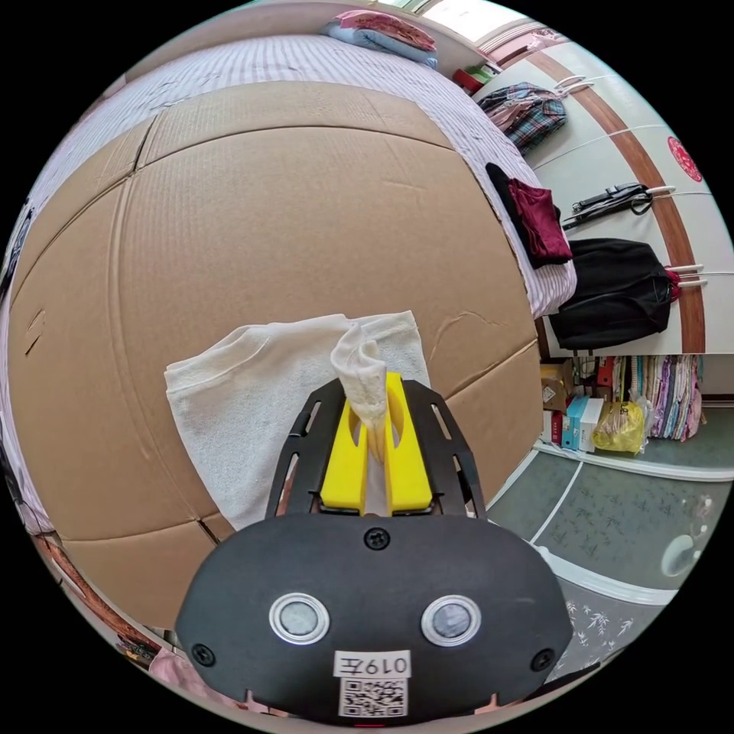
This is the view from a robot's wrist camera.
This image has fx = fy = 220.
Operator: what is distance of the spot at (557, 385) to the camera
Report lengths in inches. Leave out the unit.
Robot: 57.4
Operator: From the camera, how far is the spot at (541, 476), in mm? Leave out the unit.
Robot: 1452
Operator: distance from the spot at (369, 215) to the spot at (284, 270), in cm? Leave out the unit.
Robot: 15.9
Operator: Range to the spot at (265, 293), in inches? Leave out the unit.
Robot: 8.8
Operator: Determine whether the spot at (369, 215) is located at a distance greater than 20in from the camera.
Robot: No.
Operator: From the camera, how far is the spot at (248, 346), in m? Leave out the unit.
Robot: 0.206
